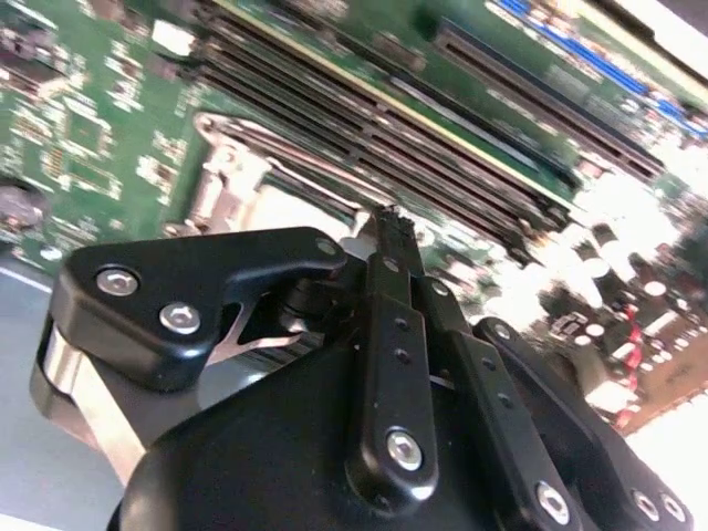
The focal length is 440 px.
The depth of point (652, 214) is 7 inches.
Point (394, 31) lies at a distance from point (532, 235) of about 3 inches.
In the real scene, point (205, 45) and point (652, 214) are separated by 7 inches, point to point.
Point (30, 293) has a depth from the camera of 8 inches.
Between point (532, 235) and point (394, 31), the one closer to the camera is point (394, 31).
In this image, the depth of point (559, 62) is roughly 6 inches.
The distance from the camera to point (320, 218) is 7 inches.
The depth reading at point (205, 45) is 6 inches.
